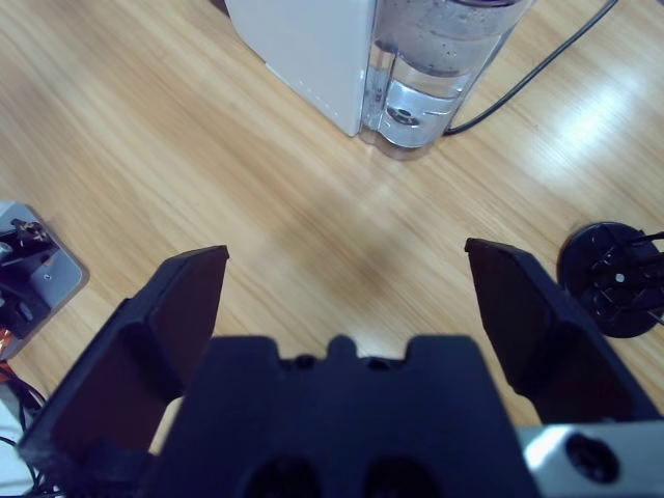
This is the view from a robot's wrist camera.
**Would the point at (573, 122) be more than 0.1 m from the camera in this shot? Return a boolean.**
true

